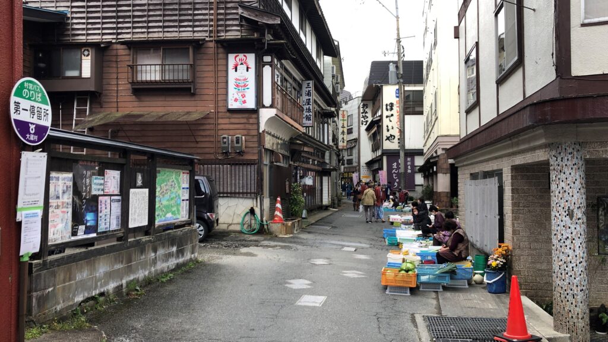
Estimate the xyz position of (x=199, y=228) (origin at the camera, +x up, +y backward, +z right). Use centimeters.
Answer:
(-178, -1496, -321)

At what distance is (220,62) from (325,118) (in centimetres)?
1673

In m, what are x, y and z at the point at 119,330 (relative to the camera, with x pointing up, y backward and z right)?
(-2.04, -6.21, -2.36)

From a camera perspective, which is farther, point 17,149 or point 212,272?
point 212,272

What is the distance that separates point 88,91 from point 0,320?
14678mm

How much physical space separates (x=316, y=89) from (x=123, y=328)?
23.3 meters

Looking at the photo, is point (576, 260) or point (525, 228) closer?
point (576, 260)

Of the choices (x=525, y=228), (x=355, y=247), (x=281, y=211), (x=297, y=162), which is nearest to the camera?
(x=525, y=228)

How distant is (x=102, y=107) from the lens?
59.6ft

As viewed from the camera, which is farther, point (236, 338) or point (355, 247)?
point (355, 247)

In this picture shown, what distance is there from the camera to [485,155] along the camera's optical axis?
10.2 m

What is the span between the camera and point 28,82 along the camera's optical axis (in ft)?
16.0

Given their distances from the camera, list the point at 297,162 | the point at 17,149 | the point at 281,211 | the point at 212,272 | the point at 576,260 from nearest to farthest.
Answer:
1. the point at 17,149
2. the point at 576,260
3. the point at 212,272
4. the point at 281,211
5. the point at 297,162

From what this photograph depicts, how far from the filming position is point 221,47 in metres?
17.6

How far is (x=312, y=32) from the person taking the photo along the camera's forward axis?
27703mm

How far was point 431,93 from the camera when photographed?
101 feet

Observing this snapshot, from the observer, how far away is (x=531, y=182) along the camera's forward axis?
8281mm

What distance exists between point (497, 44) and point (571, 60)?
355 cm

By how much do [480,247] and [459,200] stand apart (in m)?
3.68

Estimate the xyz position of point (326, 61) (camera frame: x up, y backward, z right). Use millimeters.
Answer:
(8111, -35938, 1693)

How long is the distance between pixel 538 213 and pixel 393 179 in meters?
39.5

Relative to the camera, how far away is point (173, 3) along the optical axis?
17.8 metres

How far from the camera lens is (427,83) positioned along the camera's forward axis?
35438mm
